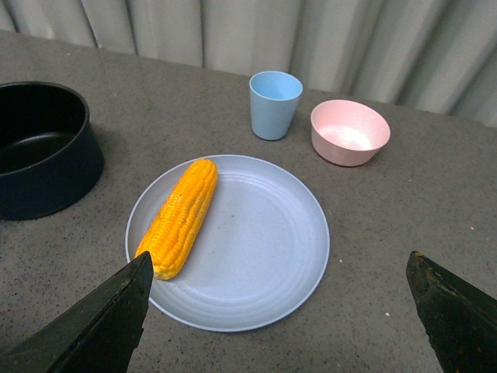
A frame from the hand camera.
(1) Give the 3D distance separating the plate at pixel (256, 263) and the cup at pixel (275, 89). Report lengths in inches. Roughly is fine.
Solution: Roughly 11in
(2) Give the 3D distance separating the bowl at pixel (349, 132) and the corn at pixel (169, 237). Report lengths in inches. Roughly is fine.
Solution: Roughly 14in
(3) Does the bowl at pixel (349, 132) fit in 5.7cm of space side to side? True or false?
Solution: False
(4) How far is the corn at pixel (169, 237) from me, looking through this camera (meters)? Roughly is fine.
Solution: Roughly 0.30m
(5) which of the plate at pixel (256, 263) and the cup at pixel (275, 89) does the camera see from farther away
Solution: The cup
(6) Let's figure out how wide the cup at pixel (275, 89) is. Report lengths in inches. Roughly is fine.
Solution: Roughly 3in
